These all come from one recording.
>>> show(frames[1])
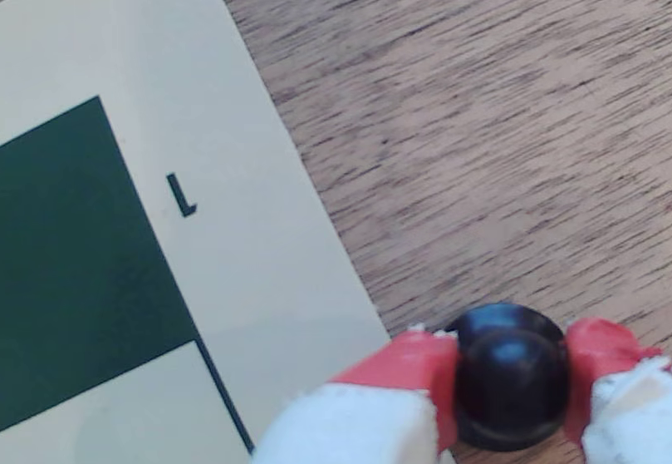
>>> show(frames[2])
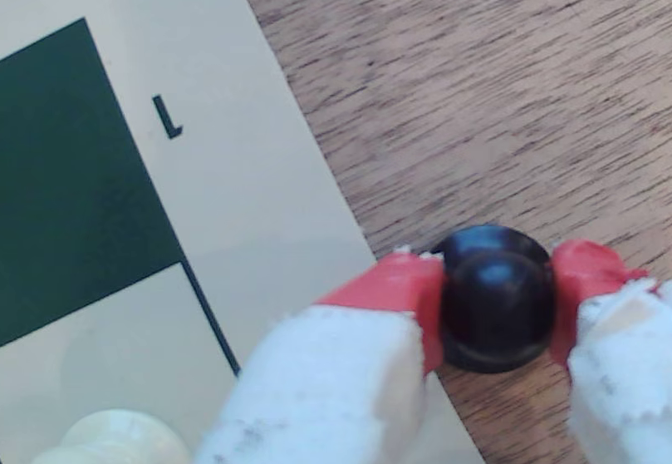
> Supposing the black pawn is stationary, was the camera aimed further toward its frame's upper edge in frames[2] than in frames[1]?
no
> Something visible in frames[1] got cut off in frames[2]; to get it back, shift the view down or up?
up
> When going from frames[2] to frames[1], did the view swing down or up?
up
